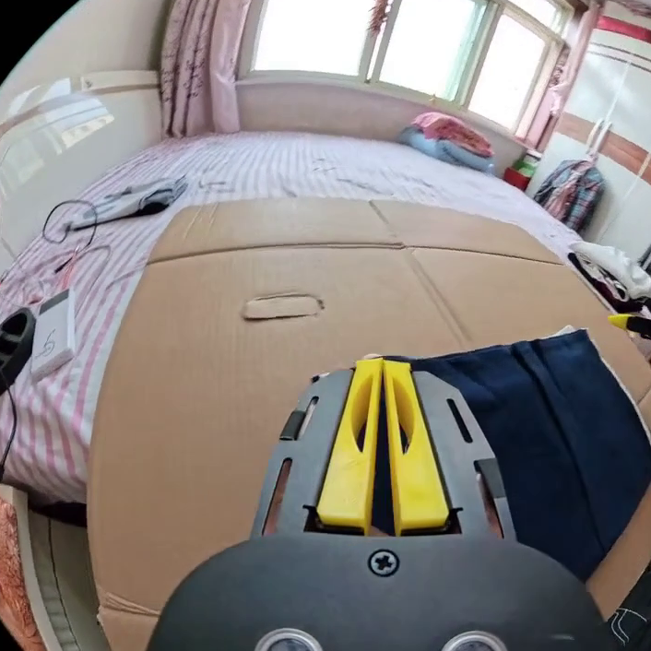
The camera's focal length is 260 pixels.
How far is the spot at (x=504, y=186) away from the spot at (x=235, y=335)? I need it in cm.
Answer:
My estimate is 294.4 centimeters.
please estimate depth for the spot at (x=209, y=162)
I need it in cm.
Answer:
Depth: 151.4 centimeters.
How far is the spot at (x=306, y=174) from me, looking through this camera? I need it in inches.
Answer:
53.4 inches, roughly.
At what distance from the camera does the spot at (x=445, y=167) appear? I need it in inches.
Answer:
Maybe 82.1 inches.
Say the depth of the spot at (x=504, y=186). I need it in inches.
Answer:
The spot at (x=504, y=186) sits about 82.2 inches away.
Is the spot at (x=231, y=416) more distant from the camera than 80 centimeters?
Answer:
no
